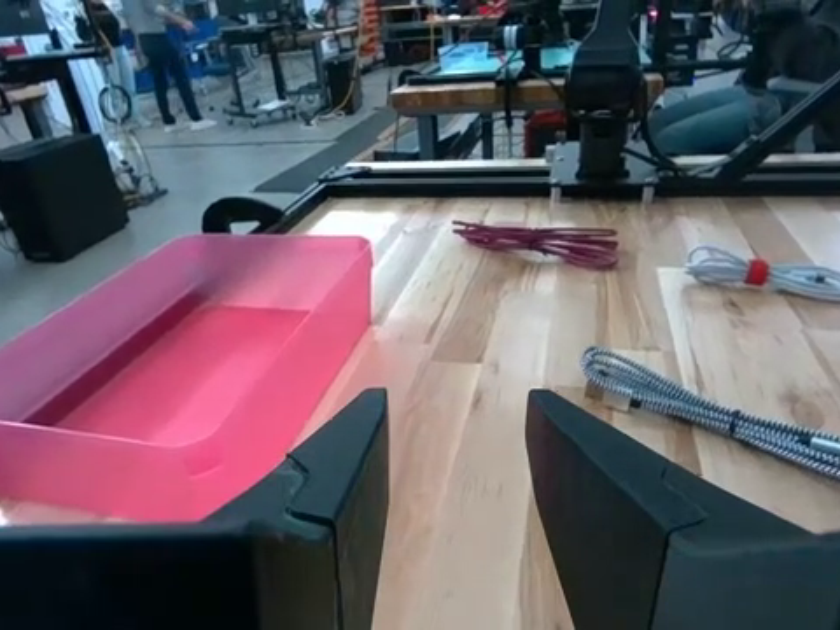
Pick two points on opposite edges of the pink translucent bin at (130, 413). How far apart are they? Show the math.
True size: about 27.0 cm
Edges: (2, 494), (370, 263)
Size in the image = sqrt((370 - 2)^2 + (494 - 263)^2) = 434 px
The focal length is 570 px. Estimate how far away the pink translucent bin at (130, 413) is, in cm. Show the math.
Distance = focal length * true size / size in the image = 570 * 27.0 / 434 = 35.5 cm
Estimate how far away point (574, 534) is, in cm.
8.4
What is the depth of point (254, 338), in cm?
45.5
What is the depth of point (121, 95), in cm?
380.5
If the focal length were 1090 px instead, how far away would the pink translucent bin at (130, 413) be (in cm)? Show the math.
Distance = focal length * true size / size in the image = 1090 * 27.0 / 434 = 67.8 cm
